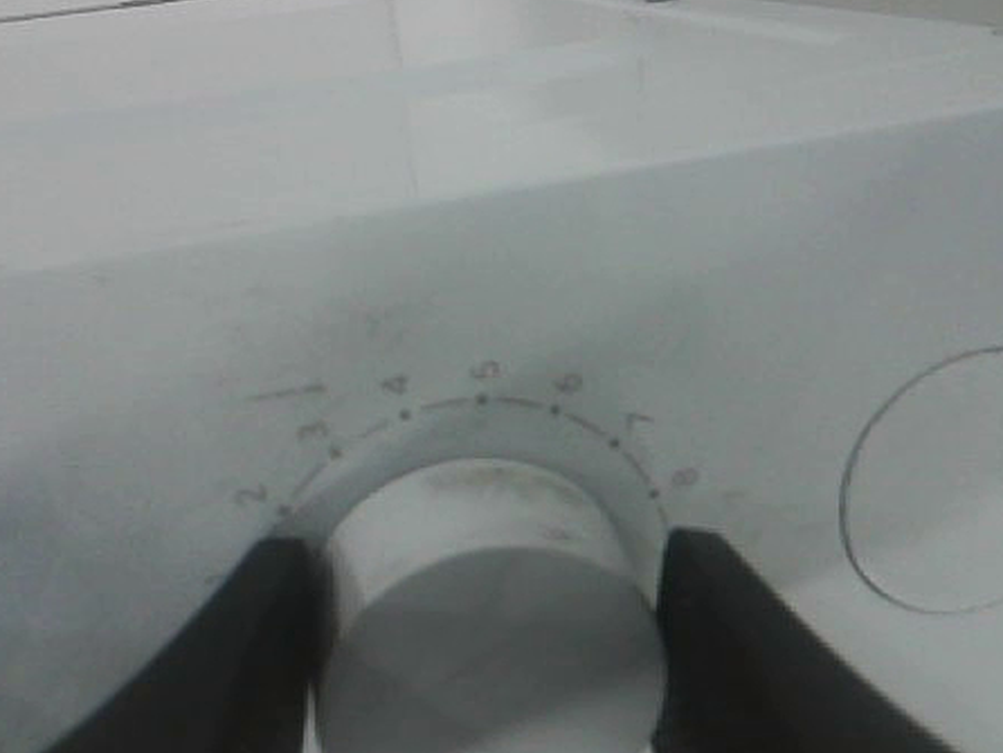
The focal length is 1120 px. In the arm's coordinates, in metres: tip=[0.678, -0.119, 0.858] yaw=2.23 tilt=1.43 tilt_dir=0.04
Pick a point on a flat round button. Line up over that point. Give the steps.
Flat round button: pixel (970, 477)
Spot straight below the gripper: (477, 626)
Gap right in the picture ≈ -0.002 m
Gap up in the picture ≈ -0.010 m, after correcting for the viewing angle (in raw pixels, the point is above the landing spot)
Picture right, in the arm's axes = (cos(yaw), sin(yaw)) = (cos(2.23), sin(2.23)) = (-0.612, 0.790)
Picture up, in the arm's axes = (-sin(yaw), cos(yaw)) = (-0.790, -0.612)
Move = gap right × picture right + gap up × picture up = -0.002 × (-0.612, 0.790) + (-0.010) × (-0.790, -0.612) = (0.009, 0.005) m
New position = tip + move = (0.678, -0.119) + (0.009, 0.005) = (0.687, -0.114) m
Length of the move = √(0.009² + 0.005²) = 0.010 m
Lined up already (within 0.02 m)? 0.010 < 0.02, so yes
